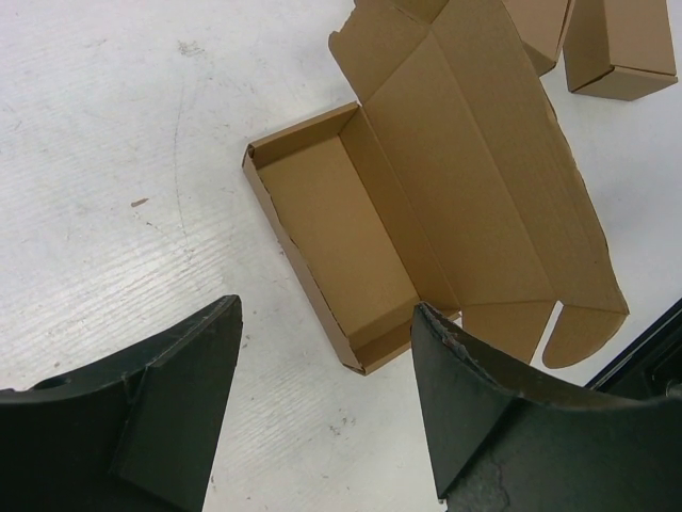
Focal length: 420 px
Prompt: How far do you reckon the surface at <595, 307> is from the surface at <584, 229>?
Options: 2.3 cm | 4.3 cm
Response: 4.3 cm

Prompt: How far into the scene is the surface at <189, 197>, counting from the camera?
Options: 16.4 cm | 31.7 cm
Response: 31.7 cm

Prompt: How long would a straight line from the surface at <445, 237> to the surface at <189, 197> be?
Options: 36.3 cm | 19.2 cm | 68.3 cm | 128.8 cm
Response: 19.2 cm

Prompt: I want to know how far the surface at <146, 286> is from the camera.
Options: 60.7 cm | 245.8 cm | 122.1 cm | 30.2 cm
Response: 30.2 cm

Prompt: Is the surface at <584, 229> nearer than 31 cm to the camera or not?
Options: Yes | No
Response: Yes

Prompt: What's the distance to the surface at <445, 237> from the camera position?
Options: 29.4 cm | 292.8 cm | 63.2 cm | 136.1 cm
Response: 29.4 cm

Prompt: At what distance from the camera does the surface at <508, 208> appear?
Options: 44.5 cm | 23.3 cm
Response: 23.3 cm

